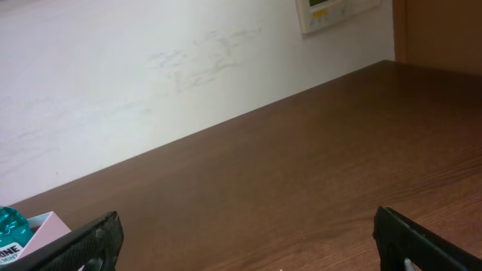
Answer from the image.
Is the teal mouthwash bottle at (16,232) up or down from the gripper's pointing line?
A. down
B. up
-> A.
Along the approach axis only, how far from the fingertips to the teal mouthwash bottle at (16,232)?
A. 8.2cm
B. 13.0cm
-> B.
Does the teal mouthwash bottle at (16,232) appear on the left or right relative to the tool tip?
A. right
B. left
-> B.
